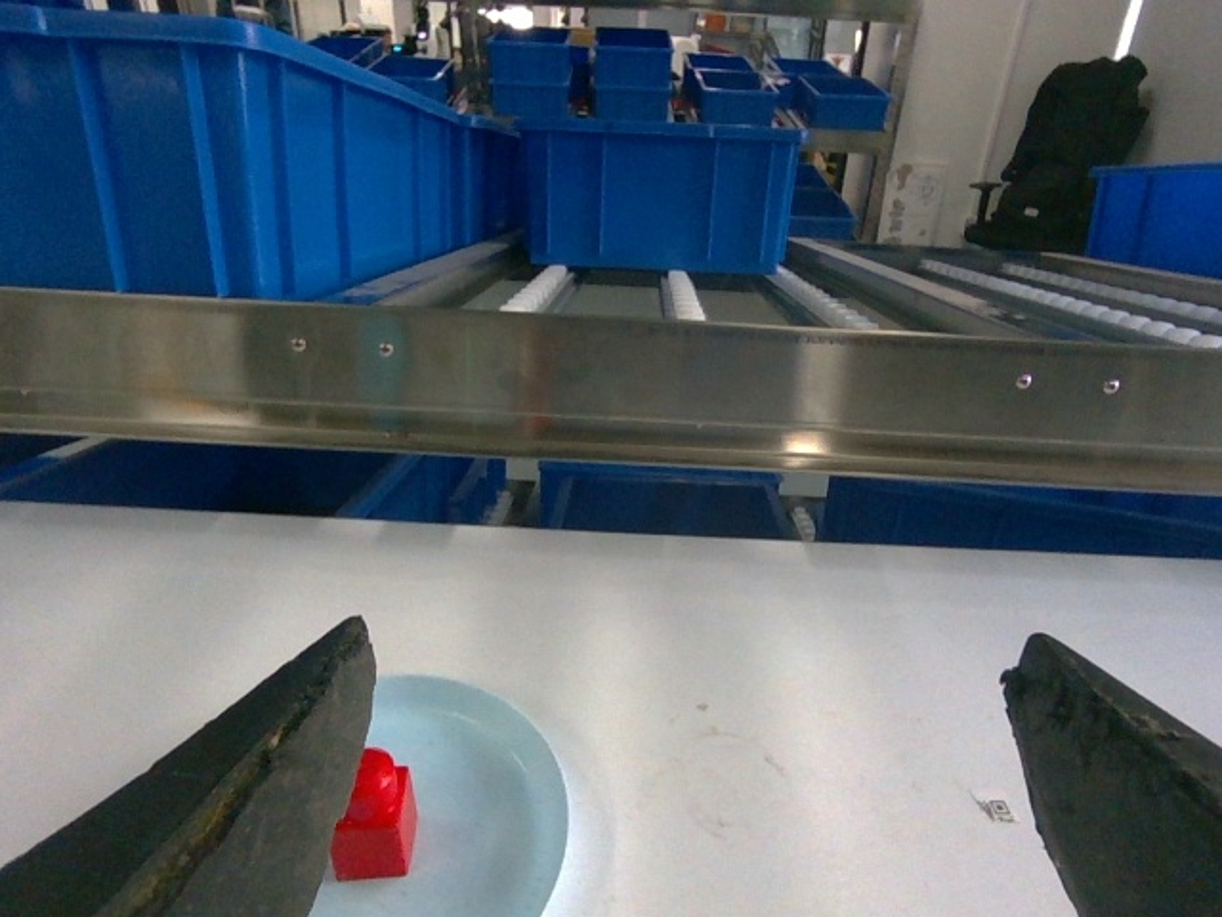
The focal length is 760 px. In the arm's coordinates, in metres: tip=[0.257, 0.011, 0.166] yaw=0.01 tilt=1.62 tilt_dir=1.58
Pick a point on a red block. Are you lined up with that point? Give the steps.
Red block: pixel (375, 820)
Spot straight below the gripper: below the picture
Gap right in the picture ≈ -0.109 m
Gap up in the picture ≈ 0.132 m
Picture right, in the arm's axes = (cos(yaw), sin(yaw)) = (cos(0.01), sin(0.01)) = (1.000, 0.010)
Picture up, in the arm's axes = (-sin(yaw), cos(yaw)) = (-0.010, 1.000)
Move = gap right × picture right + gap up × picture up = -0.109 × (1.000, 0.010) + 0.132 × (-0.010, 1.000) = (-0.110, 0.131) m
Goal = tip + move = (0.257, 0.011) + (-0.110, 0.131) = (0.147, 0.142) m
Length of the move = √((-0.110)² + 0.131²) = 0.171 m
Lined up (within 0.02 m)? 0.171 ≥ 0.02, so no
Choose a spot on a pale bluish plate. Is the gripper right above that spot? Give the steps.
Pale bluish plate: pixel (489, 793)
Spot straight below the gripper: below the picture
Gap right in the picture ≈ -0.070 m
Gap up in the picture ≈ 0.179 m
Picture right, in the arm's axes = (cos(yaw), sin(yaw)) = (cos(0.01), sin(0.01)) = (1.000, 0.010)
Picture up, in the arm's axes = (-sin(yaw), cos(yaw)) = (-0.010, 1.000)
Move = gap right × picture right + gap up × picture up = -0.070 × (1.000, 0.010) + 0.179 × (-0.010, 1.000) = (-0.072, 0.178) m
Goal = tip + move = (0.257, 0.011) + (-0.072, 0.178) = (0.185, 0.189) m
Length of the move = √((-0.072)² + 0.178²) = 0.192 m
Lined up (within 0.02 m)? 0.192 ≥ 0.02, so no
